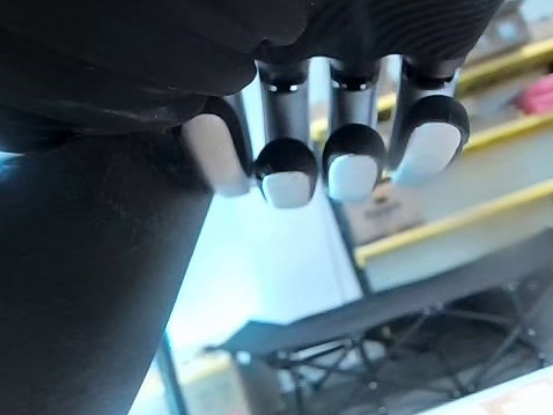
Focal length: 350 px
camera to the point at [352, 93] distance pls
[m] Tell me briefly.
Around 0.106 meters.
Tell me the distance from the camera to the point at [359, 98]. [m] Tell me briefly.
Estimated at 0.108 meters.
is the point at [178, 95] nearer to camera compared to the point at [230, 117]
yes
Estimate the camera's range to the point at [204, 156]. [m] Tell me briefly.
0.097 meters from the camera.
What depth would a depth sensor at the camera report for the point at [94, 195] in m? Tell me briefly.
0.072 meters from the camera.
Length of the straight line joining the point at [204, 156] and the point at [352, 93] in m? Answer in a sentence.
I'd say 0.049 meters.
